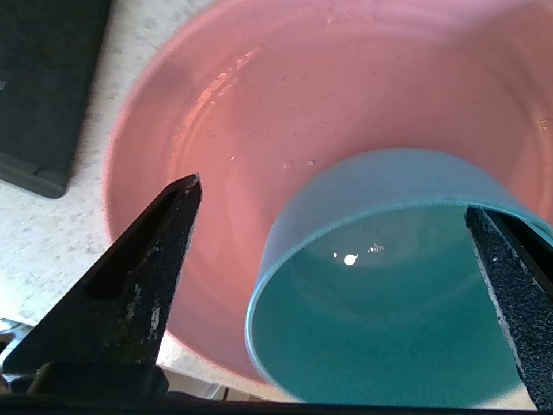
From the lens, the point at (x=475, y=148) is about 14.6 centimeters away.
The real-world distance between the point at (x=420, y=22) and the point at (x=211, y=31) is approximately 6.7 centimeters.
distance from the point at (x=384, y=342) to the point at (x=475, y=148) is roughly 9.5 centimeters
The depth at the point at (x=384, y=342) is 17.0 centimeters.
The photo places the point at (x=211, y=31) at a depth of 11.3 centimeters.
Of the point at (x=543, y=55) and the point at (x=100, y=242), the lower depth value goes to the point at (x=543, y=55).
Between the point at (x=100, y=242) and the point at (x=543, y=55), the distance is 19.6 centimeters.
